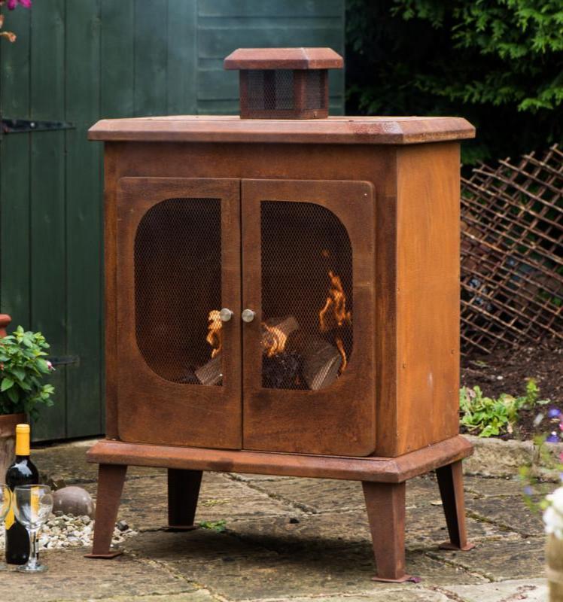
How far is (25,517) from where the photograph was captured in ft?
17.5

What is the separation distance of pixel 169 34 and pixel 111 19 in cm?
31

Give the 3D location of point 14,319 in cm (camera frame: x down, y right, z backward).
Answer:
(7, -101, -771)

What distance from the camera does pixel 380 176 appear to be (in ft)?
17.2

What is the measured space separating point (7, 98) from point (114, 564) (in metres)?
2.52

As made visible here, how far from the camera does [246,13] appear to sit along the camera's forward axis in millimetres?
8363

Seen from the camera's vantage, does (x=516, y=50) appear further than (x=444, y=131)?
Yes

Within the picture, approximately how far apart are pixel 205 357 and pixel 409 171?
779 millimetres

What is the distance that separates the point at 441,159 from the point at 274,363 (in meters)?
0.75

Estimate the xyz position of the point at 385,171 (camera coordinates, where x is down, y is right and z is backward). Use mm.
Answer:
(-332, 267, -5220)

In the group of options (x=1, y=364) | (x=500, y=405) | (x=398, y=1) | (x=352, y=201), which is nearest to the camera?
(x=352, y=201)

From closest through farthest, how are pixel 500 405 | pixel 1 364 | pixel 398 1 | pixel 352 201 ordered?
1. pixel 352 201
2. pixel 1 364
3. pixel 500 405
4. pixel 398 1

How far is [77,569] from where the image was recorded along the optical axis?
554 centimetres

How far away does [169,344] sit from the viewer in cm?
562

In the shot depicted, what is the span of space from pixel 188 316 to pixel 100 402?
8.47 ft

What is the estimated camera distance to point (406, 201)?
17.4 ft

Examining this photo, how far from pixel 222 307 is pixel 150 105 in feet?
9.15

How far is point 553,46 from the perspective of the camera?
867 cm

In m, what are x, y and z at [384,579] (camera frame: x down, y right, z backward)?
(0.73, 0.27, -5.34)

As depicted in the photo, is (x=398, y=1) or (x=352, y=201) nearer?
(x=352, y=201)

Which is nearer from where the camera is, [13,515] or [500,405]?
[13,515]

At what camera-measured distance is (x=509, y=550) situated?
584 cm

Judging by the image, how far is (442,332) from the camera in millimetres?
5663
